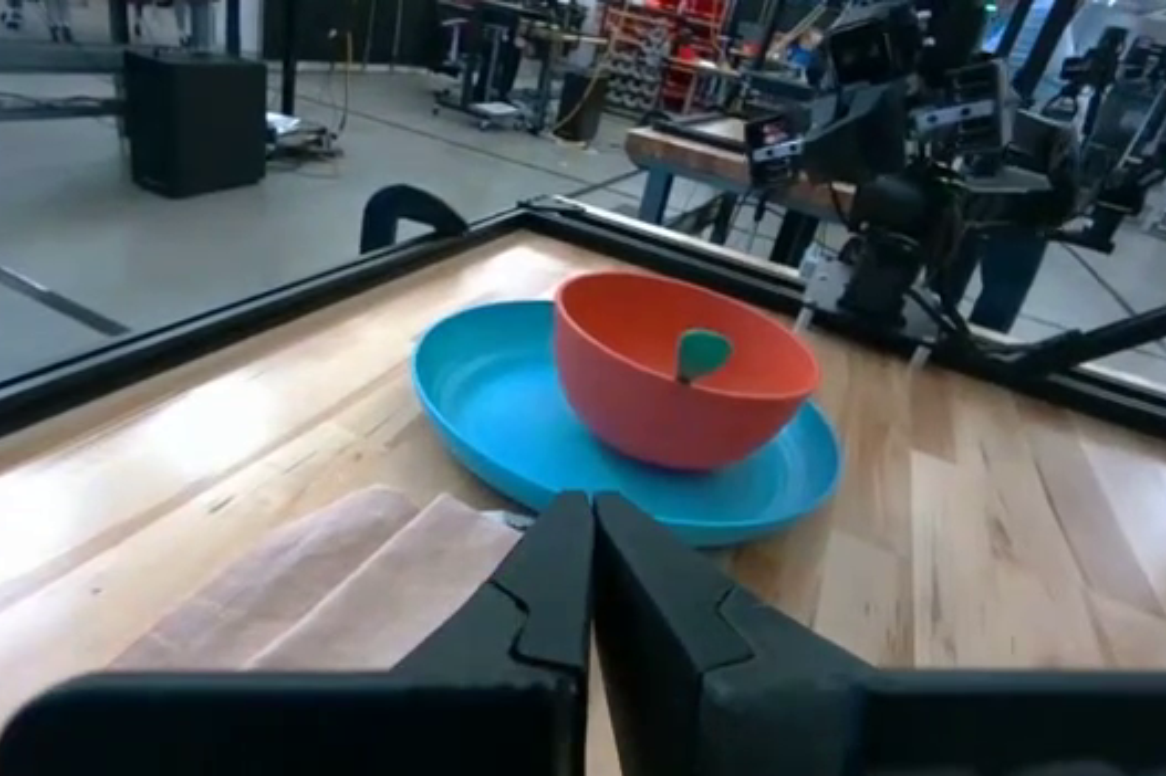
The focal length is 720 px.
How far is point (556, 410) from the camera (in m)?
0.439
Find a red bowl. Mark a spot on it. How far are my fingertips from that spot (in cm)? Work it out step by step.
Where the fingertips would meet: at (603, 529), depth: about 11.0 cm
Red bowl: at (691, 427), depth: about 35.5 cm
Ahead = object depth - fingertip depth = 35.5 - 11.0 = 24.5 cm
Right of the fingertips: about 6.6 cm
Down from the fingertips: about -0.7 cm
Straight-line distance = sqrt(ahead^2 + right^2 + down^2) = sqrt(24.5^2 + 6.6^2 + (-0.7)^2) = 25.4 cm
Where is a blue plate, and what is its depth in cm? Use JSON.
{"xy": [509, 427], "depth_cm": 41.1}
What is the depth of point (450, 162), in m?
4.394
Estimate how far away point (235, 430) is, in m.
0.373
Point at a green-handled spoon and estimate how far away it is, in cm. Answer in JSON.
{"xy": [704, 350], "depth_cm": 40.6}
